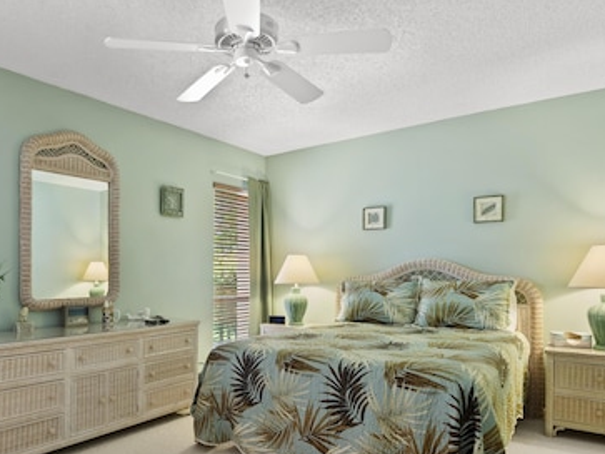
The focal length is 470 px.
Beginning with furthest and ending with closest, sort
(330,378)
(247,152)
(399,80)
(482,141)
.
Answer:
1. (247,152)
2. (482,141)
3. (399,80)
4. (330,378)

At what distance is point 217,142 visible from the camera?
206 inches

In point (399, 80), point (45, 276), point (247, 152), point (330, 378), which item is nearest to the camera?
point (330, 378)

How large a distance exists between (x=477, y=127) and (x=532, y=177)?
2.18ft

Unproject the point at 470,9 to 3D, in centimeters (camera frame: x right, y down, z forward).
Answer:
(88, -117, 294)

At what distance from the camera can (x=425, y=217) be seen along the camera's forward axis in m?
5.03

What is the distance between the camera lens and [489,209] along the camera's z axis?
187 inches

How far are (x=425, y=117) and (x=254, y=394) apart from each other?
3.19m

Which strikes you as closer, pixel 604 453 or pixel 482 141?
pixel 604 453

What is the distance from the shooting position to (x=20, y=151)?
126 inches

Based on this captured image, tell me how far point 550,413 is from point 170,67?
3.73 metres

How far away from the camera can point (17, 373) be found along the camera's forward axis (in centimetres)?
253

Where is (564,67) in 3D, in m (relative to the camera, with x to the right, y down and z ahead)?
(1.80, -1.10, 3.90)

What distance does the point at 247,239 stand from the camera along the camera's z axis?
5587mm

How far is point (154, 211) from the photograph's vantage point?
4344 mm

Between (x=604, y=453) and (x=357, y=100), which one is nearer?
(x=604, y=453)

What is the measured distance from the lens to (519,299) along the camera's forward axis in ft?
14.5

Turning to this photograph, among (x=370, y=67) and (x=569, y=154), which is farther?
(x=569, y=154)

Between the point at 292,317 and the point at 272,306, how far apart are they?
708 millimetres

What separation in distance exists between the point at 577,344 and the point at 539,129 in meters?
1.84

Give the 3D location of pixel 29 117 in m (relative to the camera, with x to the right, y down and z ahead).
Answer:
(-2.03, -0.82, 3.31)

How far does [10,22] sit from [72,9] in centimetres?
42

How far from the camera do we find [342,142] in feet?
18.2
